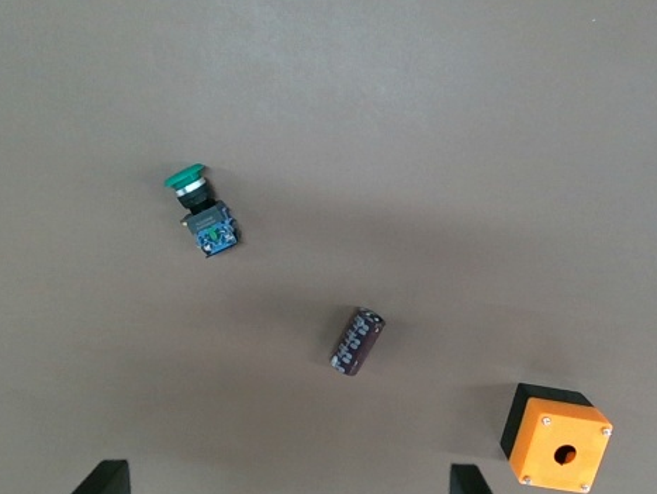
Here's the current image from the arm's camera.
How much greater is the camera distance to the surface at <645, 458> than to the surface at <31, 24> in centimeters?
~9.4 cm.
So how far away from us is the surface at <59, 9> in this picture in centimeters?
~47.4 cm.
Need depth of the surface at <522, 159> from the camera. [centimeters]
~50.1 cm.
How far away does the surface at <307, 26> sit from the point where this was shot in centimeters?
~47.7 cm.
What's the length of the vector from the surface at <59, 9> to the surface at <31, 24> in centimeters?
~2.9 cm.
